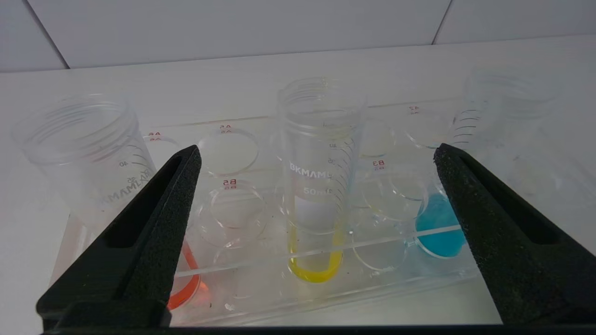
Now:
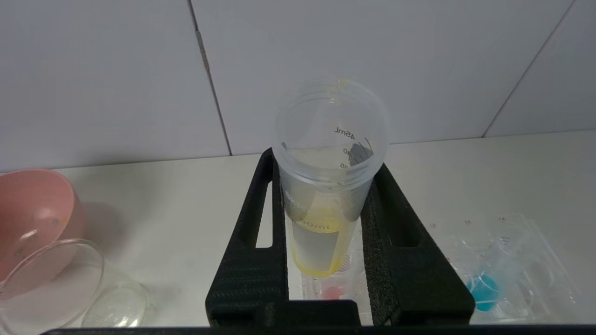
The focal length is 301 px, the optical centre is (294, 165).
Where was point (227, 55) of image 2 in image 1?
out of view
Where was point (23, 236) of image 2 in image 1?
out of view
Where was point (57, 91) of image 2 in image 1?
out of view
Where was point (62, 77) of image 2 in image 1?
out of view
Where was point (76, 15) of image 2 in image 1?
out of view
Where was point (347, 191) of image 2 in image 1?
moved
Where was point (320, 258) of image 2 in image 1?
moved
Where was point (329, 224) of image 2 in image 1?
moved
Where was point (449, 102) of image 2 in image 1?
out of view
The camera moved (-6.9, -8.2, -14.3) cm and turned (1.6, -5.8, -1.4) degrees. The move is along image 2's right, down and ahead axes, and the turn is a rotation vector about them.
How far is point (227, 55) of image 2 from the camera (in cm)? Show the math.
Same point in image 1: out of view, so can't triangulate
Estimated depth: about 33.3 cm
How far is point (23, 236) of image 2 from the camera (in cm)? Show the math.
Same point in image 1: out of view, so can't triangulate
Estimated depth: about 36.9 cm
